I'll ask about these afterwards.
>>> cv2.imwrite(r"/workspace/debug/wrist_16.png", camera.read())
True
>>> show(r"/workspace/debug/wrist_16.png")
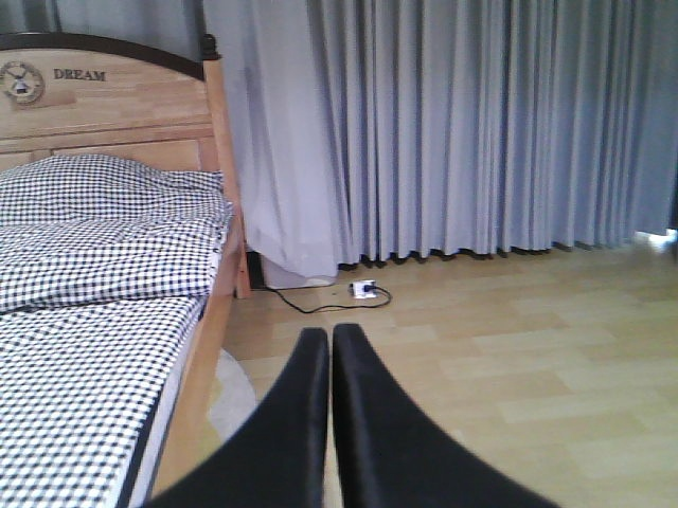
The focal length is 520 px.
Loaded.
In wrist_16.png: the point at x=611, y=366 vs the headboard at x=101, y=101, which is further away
The headboard at x=101, y=101.

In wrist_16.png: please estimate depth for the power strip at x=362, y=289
Roughly 7.7 feet.

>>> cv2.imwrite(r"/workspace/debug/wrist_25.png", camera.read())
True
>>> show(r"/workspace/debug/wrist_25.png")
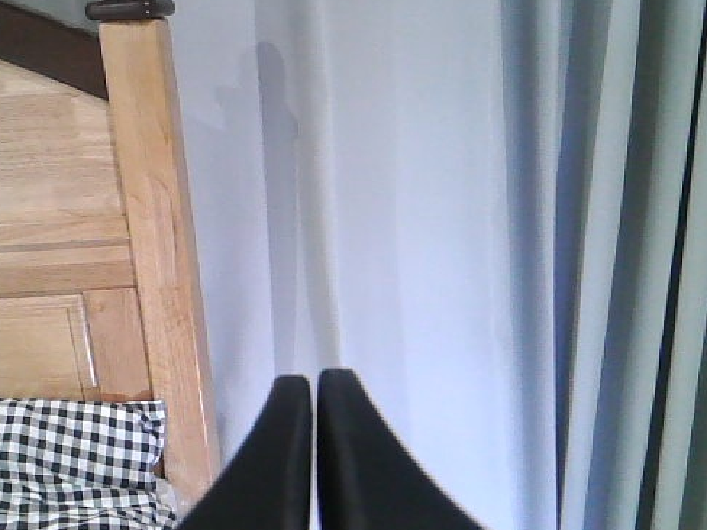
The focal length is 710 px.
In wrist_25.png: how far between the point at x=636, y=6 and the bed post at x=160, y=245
Roughly 2.2 feet.

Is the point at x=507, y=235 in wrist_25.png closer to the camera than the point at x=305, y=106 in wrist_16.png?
Yes.

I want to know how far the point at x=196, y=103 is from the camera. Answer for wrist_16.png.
Roughly 6.9 feet.

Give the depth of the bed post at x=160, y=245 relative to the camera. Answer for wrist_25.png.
Roughly 2.4 feet.

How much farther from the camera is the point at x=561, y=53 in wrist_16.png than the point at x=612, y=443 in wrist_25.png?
3.9 feet.

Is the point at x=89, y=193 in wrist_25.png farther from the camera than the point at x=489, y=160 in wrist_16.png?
No.

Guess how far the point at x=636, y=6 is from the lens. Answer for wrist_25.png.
Roughly 3.1 feet.

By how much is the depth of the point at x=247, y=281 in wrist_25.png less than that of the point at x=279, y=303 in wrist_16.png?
4.4 feet.

